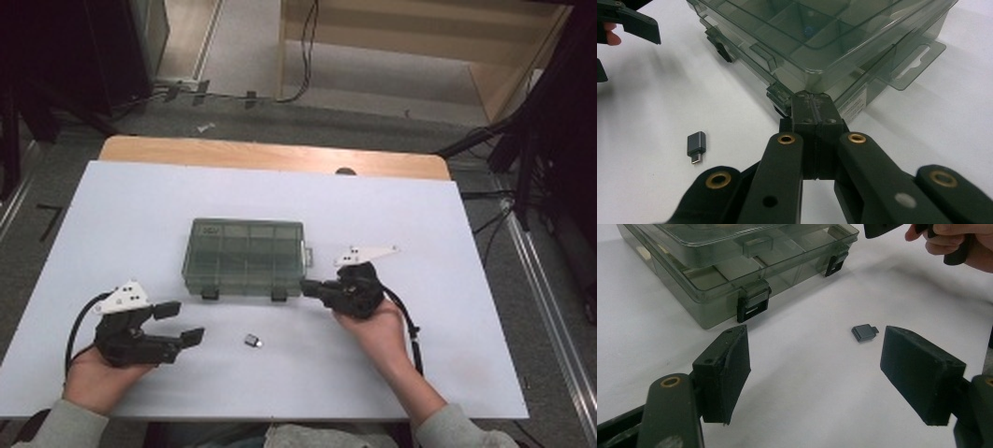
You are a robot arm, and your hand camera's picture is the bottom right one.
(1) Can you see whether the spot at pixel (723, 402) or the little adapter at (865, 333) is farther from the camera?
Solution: That's the little adapter at (865, 333).
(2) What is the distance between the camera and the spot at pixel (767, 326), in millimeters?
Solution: About 168 mm.
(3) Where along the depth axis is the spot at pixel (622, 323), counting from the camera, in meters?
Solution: Its depth is about 0.136 m.
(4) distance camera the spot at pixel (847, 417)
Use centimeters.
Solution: It's about 14.3 cm away.
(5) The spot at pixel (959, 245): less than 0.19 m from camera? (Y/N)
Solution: N
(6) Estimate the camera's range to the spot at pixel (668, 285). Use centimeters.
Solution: Estimated at 15.3 cm.
